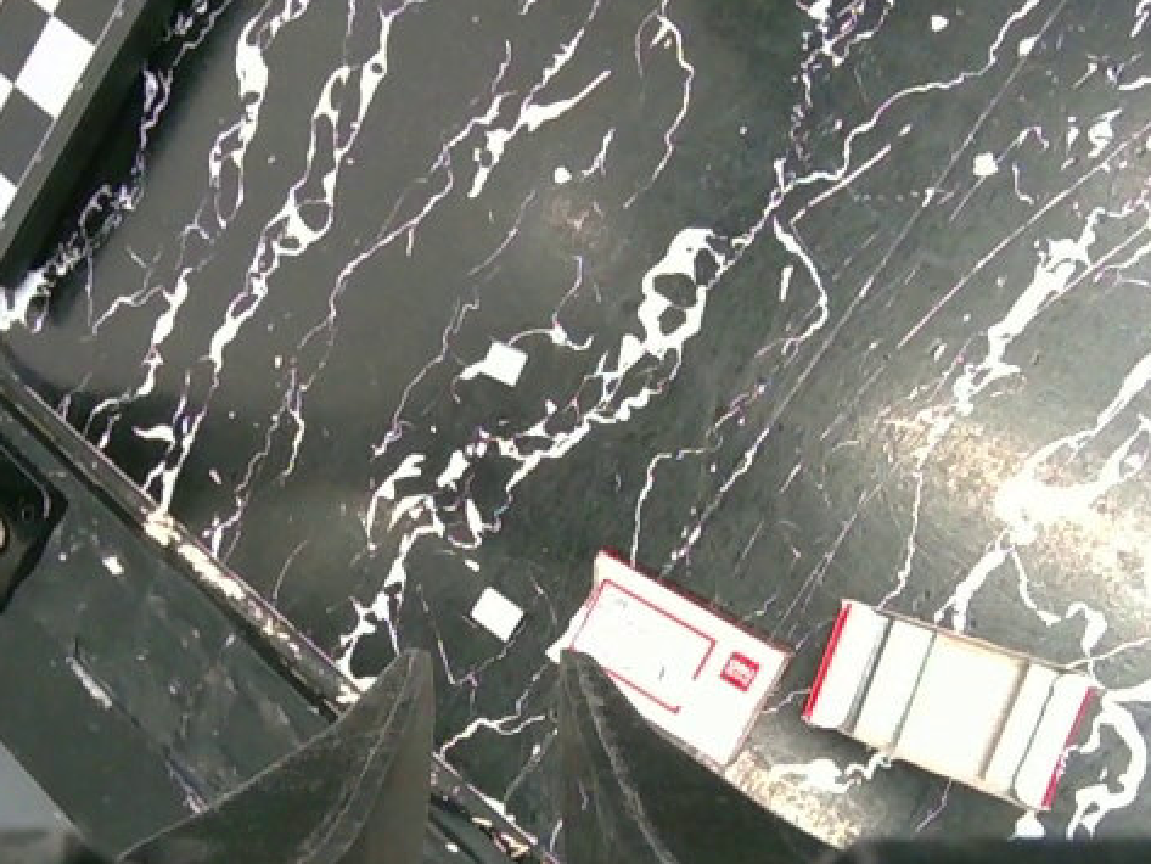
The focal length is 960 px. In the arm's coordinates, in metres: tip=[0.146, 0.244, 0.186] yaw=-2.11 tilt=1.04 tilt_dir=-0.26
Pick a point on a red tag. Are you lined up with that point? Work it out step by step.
Red tag: at (740, 672)
Where the gripper would land if lowered straight down: (717, 666)
Error right in the image ≈ 0.007 m
Error up in the image ≈ -0.002 m
Image right, in the arm's axes = (cos(yaw), sin(yaw)) = (cos(-2.11), sin(-2.11)) = (-0.513, -0.858)
Image up, in the arm's axes = (-sin(yaw), cos(yaw)) = (0.858, -0.513)
Move = error right × image right + error up × image up = 0.007 × (-0.513, -0.858) + (-0.002) × (0.858, -0.513) = (-0.005, -0.005) m
Goal = tip + move = (0.146, 0.244) + (-0.005, -0.005) = (0.141, 0.239) m
Length of the move = √((-0.005)² + (-0.005)²) = 0.007 m
Lined up (within 0.02 m)? 0.007 < 0.02, so yes
